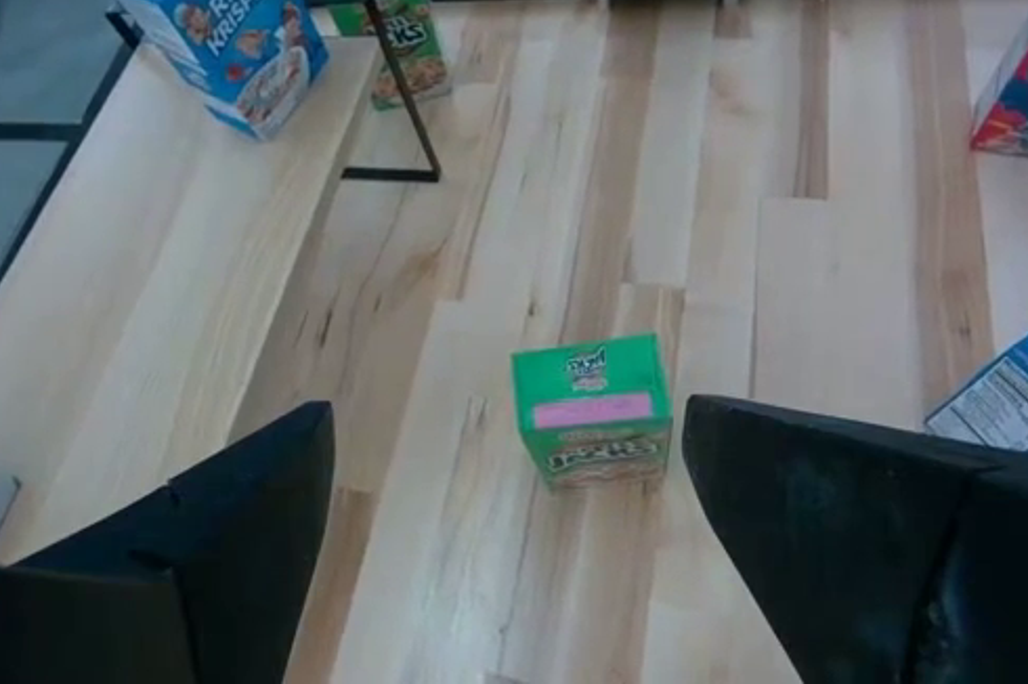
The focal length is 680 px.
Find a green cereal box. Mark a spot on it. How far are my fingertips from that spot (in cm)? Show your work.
Where the fingertips would meet: at (507, 431), depth ≈ 11.0 cm
Green cereal box: at (590, 387), depth ≈ 32.4 cm
Forward = object depth − fingertip depth = 32.4 − 11.0 = 21.4 cm
Right of the fingertips ≈ 6.0 cm
Down from the fingertips ≈ 1.7 cm
Straight-line distance = √(forward² + right² + down²) = √(21.4² + 6.0² + 1.7²) = 22.3 cm
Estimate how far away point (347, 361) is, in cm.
50.6
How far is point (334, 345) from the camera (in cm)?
51.5
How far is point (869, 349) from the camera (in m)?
0.421
